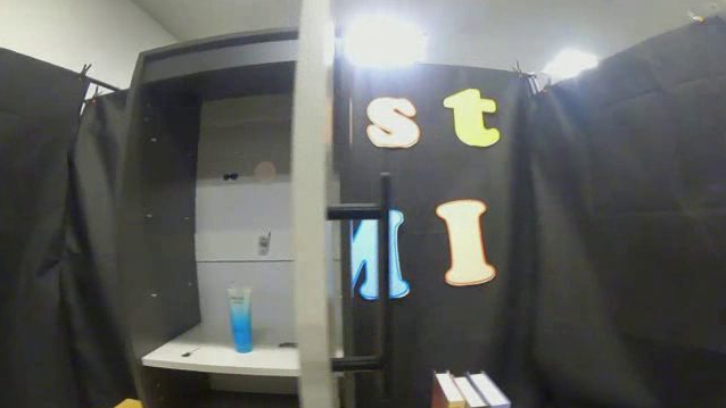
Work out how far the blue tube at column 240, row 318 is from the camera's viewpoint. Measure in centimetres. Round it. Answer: It's about 57 cm away.
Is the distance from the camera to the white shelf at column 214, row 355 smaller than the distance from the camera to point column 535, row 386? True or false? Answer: True.
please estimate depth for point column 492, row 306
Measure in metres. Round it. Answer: 1.08 m or so.
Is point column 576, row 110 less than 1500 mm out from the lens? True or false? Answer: True.
